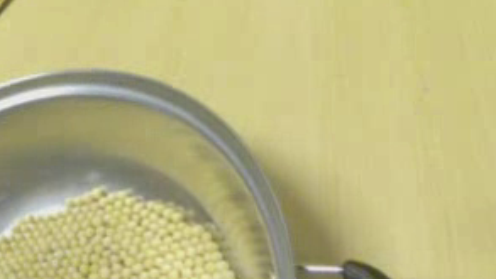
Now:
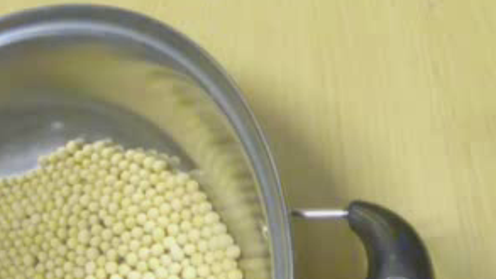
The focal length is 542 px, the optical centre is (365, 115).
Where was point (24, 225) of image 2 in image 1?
[48, 258]
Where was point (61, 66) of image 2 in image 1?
[90, 122]
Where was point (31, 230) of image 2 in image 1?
[54, 264]
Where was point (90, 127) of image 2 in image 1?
[114, 178]
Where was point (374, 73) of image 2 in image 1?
[373, 147]
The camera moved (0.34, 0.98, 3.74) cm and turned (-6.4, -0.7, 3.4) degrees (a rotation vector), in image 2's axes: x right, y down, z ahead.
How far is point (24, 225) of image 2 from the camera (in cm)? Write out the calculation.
Match in image 1: (48, 258)
Lens distortion: too large to triangulate
Depth ~ 22.7 cm
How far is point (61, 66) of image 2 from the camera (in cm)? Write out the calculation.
Match in image 1: (90, 122)
Lens distortion: too large to triangulate
Depth ~ 22.0 cm
